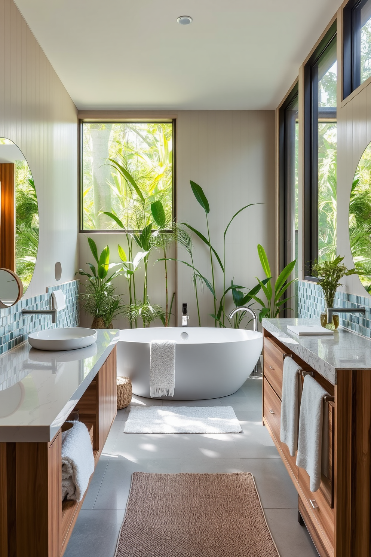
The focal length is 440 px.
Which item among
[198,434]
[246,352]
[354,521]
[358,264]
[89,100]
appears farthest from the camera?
[89,100]

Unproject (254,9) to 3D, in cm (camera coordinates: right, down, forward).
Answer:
(44, -171, 276)

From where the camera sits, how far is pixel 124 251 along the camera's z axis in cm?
475

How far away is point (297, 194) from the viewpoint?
4148 mm

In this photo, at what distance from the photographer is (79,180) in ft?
15.5

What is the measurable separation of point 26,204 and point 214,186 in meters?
2.50

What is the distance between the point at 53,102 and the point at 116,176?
129 cm

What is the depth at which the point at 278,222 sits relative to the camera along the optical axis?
463 cm

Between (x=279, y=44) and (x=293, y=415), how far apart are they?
2.68 metres

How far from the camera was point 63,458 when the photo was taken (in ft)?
4.94

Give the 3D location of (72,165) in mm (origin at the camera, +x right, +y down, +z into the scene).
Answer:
(-1137, -1137, 4375)

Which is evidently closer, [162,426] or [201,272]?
[162,426]

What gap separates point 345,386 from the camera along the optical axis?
4.90 ft

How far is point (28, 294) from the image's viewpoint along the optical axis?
2.81 meters

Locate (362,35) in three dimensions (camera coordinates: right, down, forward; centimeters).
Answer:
(102, -139, 250)

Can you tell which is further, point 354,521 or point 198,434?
point 198,434

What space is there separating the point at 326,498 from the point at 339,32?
2.63m

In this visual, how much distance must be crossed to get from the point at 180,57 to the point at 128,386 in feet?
8.68

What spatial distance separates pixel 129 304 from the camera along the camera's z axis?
15.6 ft

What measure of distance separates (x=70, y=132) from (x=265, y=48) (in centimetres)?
202

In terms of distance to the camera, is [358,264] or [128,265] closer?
[358,264]

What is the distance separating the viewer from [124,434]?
3.08 meters

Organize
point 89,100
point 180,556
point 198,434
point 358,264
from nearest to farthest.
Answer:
point 180,556
point 358,264
point 198,434
point 89,100
